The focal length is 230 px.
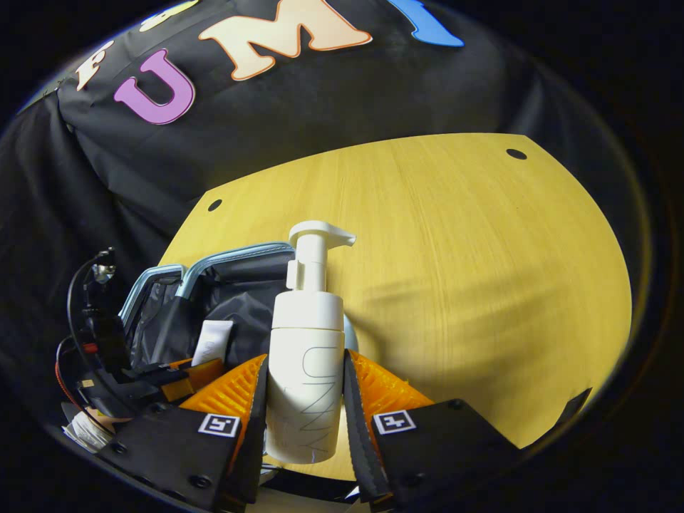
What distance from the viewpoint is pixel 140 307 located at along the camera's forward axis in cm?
36.7

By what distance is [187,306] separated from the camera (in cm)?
30.3

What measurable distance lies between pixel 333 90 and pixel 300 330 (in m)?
0.630

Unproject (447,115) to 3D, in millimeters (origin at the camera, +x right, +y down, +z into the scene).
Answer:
(331, -460, 489)

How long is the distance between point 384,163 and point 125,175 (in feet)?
3.193

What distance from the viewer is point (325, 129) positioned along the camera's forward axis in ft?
1.818

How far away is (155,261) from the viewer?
0.718m

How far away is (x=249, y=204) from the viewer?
564 mm

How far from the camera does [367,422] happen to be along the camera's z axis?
0.069m

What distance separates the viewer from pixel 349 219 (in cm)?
41.8

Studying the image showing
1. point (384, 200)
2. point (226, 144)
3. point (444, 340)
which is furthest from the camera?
point (226, 144)

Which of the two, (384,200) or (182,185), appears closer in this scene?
(384,200)

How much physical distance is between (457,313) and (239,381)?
259mm

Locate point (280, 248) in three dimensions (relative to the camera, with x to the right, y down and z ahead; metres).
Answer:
(-0.085, -0.013, 0.308)

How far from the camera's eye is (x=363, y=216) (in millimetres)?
412

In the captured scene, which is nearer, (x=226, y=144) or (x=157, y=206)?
(x=226, y=144)

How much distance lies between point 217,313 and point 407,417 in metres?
0.362

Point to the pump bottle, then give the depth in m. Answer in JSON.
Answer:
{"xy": [306, 357], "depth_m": 0.111}
